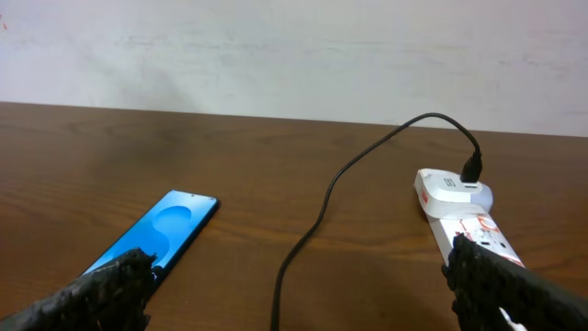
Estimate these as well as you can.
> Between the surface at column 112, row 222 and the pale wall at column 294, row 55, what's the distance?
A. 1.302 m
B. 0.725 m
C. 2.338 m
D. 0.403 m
D
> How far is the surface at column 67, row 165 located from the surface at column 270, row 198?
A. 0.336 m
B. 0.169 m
A
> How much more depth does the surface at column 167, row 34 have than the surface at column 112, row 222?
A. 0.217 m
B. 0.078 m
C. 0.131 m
A
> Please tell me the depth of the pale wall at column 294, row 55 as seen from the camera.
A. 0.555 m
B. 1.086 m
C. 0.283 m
A
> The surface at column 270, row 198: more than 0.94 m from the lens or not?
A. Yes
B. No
B
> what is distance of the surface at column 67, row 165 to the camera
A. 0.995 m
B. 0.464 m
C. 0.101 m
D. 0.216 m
B
